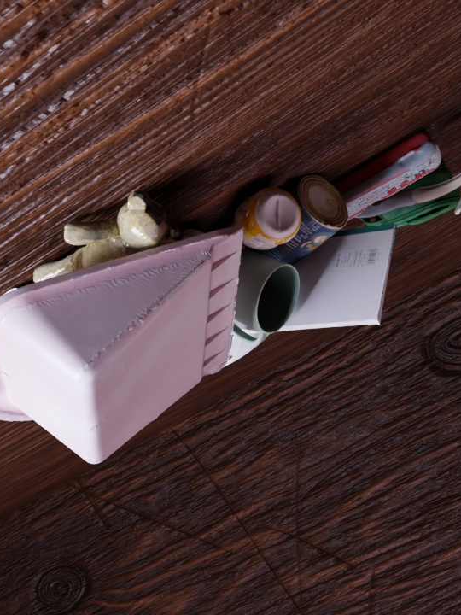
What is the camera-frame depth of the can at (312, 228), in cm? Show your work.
Edges: (327, 180), (286, 263)
Actual size parallel to the image plane ≈ 11.0 cm
Size in the image = sqrt((327 - 286)^2 + (263 - 180)^2) = 93 px
Focal length ≈ 780 px
Distance from the camera = focal length * actual size / size in the image = 780 * 11.0 / 93 = 92.3 cm
